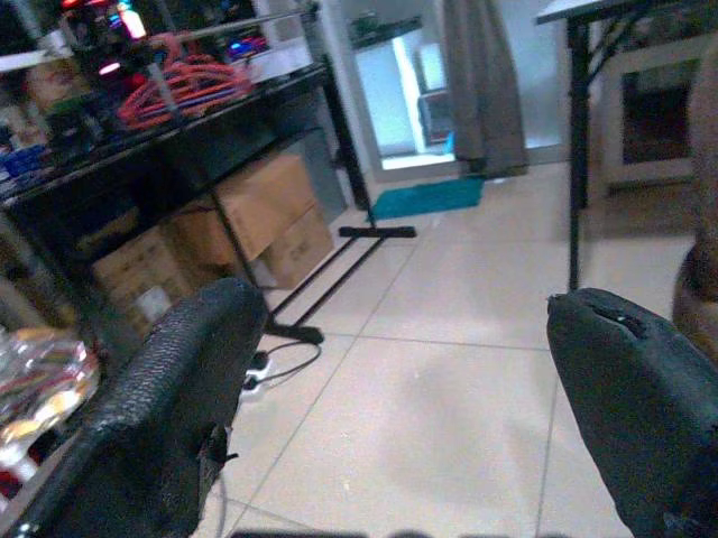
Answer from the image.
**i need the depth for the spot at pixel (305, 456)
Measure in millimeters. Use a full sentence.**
From the viewpoint of this photo, the spot at pixel (305, 456) is 1006 mm away.

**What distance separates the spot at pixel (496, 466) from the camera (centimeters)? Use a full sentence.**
From the lens, the spot at pixel (496, 466) is about 86.8 cm away.

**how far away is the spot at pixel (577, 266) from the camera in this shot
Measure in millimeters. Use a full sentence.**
Seen from the camera, the spot at pixel (577, 266) lies at a depth of 1111 mm.

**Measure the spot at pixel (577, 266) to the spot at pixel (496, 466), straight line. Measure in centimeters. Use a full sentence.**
The real-world distance between the spot at pixel (577, 266) and the spot at pixel (496, 466) is approximately 53.0 cm.

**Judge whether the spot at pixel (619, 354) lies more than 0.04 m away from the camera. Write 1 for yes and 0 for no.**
1

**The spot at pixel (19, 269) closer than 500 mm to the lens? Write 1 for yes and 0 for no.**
0

